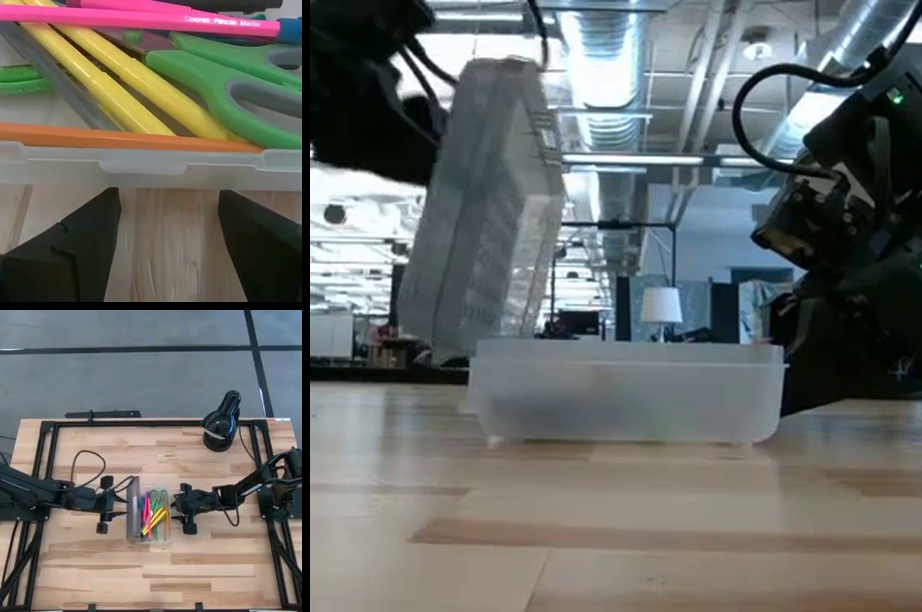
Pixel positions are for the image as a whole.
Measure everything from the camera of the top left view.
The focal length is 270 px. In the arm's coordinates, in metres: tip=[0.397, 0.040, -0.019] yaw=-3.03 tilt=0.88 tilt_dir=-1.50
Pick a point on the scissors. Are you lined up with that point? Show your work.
Scissors: pixel (268, 84)
Going straight down, the gripper lands at: (169, 200)
Offset right in the image ≈ 0.033 m
Offset up in the image ≈ 0.033 m
Image right, in the arm's axes = (cos(yaw), sin(yaw)) = (cos(-3.03), sin(-3.03)) = (-0.994, -0.111)
Image up, in the arm's axes = (-sin(yaw), cos(yaw)) = (0.111, -0.994)
Move = offset right · image right + offset up · image up = 0.033 · (-0.994, -0.111) + 0.033 · (0.111, -0.994) = (-0.029, -0.036) m
New position = tip + move = (0.397, 0.040) + (-0.029, -0.036) = (0.368, 0.004) m
Length of the move = √((-0.029)² + (-0.036)²) = 0.046 m
Lined up (within 0.02 m)? 0.046 ≥ 0.02, so no
